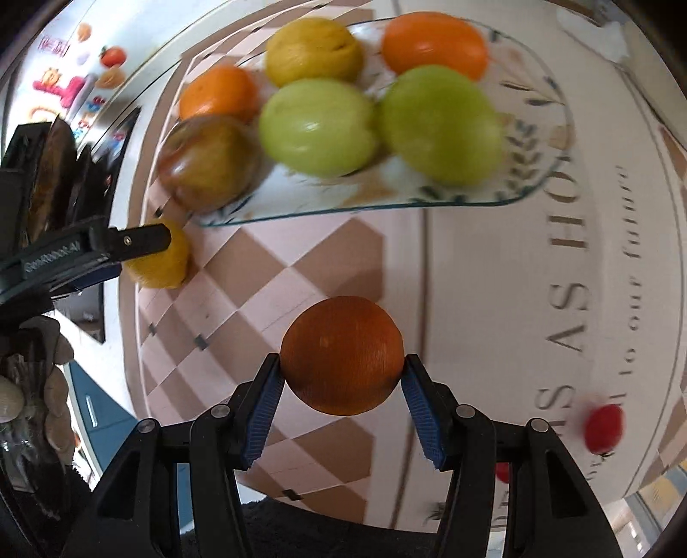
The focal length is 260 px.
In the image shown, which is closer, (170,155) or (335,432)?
(170,155)

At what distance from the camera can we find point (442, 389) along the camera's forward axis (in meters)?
0.09

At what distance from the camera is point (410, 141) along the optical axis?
0.308 feet

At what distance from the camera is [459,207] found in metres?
0.13

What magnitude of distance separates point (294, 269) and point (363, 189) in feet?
0.21

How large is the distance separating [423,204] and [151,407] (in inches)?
12.76

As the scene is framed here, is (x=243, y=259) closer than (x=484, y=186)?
No

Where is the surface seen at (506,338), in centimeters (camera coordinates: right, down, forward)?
(8.7, 2.5, 11.9)

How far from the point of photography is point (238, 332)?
17.3 cm

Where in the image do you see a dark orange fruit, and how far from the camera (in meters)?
(342,355), 0.094 meters

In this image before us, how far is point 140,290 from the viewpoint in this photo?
22.1 cm

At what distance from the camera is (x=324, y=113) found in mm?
92

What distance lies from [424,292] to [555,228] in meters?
0.09

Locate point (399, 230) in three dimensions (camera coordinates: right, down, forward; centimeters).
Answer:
(3.1, -3.3, 13.9)

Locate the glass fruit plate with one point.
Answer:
[536, 180]

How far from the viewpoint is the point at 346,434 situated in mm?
147

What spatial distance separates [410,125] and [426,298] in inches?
3.33

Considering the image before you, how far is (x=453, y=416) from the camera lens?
6.9 cm
